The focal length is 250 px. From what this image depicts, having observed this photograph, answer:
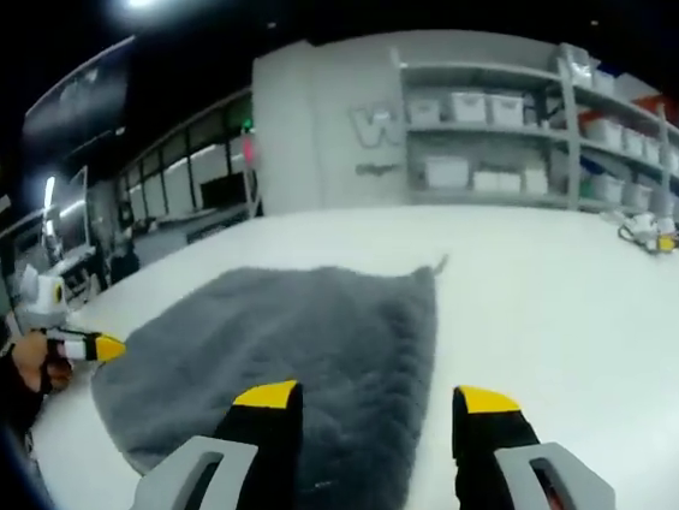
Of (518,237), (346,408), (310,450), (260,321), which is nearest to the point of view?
(310,450)

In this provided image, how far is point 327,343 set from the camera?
0.760 ft

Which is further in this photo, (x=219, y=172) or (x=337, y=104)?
(x=219, y=172)

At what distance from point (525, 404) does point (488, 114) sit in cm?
234.4

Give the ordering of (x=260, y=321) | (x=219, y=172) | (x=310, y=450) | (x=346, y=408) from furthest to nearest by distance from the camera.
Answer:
(x=219, y=172) → (x=260, y=321) → (x=346, y=408) → (x=310, y=450)

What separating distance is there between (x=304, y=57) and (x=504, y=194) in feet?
9.459

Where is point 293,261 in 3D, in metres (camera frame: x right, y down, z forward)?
(-0.091, 0.013, 0.501)

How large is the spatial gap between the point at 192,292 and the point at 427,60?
3.155m

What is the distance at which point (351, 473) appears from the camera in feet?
0.322

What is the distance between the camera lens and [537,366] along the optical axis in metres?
0.149

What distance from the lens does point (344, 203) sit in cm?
299.5

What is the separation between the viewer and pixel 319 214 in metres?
1.041

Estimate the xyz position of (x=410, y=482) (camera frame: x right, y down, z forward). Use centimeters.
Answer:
(3.5, 12.5, 9.4)

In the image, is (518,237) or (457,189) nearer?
(518,237)

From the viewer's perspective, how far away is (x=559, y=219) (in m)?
0.607

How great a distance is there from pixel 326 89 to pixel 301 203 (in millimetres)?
1479

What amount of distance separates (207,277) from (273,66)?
3.443 meters

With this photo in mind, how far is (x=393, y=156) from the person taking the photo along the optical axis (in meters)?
2.698

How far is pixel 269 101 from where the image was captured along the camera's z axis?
282.6 centimetres

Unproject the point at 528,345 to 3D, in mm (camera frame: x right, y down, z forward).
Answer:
(171, 82, 175)

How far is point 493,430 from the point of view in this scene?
56 millimetres

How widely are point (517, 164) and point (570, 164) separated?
2.563 feet
